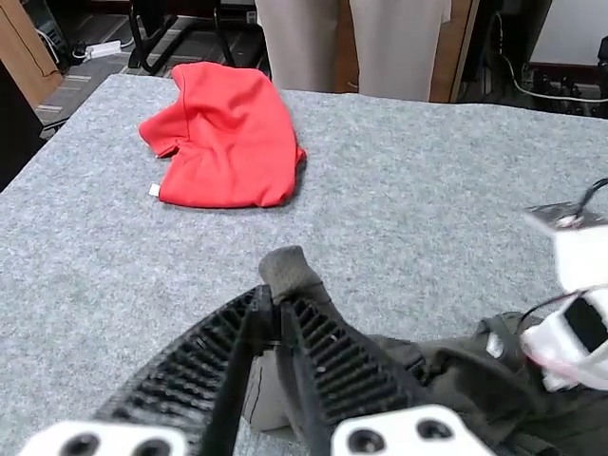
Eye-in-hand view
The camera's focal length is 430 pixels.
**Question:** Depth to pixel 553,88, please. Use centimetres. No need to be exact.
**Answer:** 185 centimetres

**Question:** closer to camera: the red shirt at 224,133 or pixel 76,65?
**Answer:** the red shirt at 224,133

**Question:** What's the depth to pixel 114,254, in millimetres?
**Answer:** 507 millimetres

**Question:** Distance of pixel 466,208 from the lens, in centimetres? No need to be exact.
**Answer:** 48 centimetres

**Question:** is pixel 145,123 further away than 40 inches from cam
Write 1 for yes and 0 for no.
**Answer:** 0

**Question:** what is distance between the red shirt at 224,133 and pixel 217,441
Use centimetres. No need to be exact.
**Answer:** 56 centimetres

